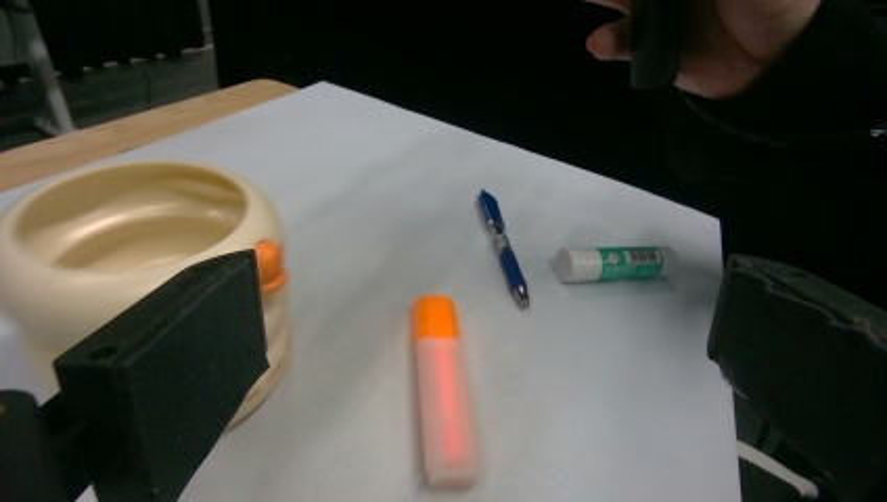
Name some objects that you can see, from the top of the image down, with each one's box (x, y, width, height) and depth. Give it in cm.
1. cream ceramic bowl: [0, 161, 291, 264], 20.0 cm
2. blue pen: [477, 190, 52, 117], 39.8 cm
3. glue stick: [554, 247, 124, 35], 33.5 cm
4. orange highlighter: [414, 295, 65, 194], 22.6 cm

